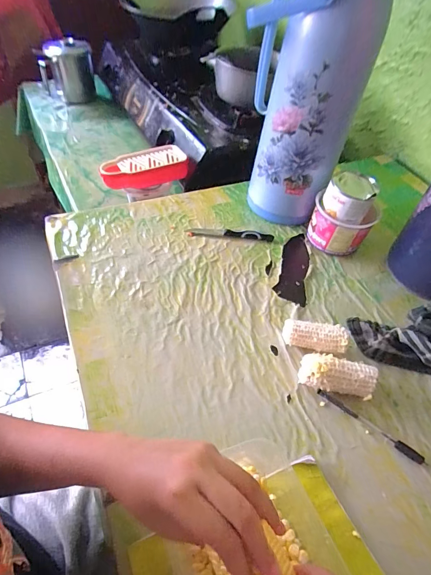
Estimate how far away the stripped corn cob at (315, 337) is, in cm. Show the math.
Edges: (282, 332), (349, 342)
True size across the line of sight ≈ 9.1 cm
Apparent size = √((349 - 282)² + (342 - 332)²) = 68 px
Focal length ≈ 330 px
Distance = focal length × true size / apparent size = 330 × 9.1 / 68 = 44.2 cm
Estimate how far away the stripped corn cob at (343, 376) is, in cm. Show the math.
Edges: (298, 369), (377, 383)
True size across the line of sight ≈ 9.9 cm
Apparent size = √((377 - 298)² + (383 - 369)²) = 80 px
Distance = focal length × true size / apparent size = 330 × 9.9 / 80 = 40.8 cm
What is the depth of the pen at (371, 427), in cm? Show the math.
Edges: (318, 390), (425, 464)
True size across the line of sight ≈ 15.4 cm
Apparent size = √((425 - 318)² + (464 - 390)²) = 130 px
Distance = focal length × true size / apparent size = 330 × 15.4 / 130 = 39.1 cm
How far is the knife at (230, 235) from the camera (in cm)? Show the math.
Edges: (187, 231), (274, 238)
True size across the line of sight ≈ 15.3 cm
Apparent size = √((274 - 187)² + (238 - 231)²) = 87 px
Distance = focal length × true size / apparent size = 330 × 15.3 / 87 = 58.0 cm
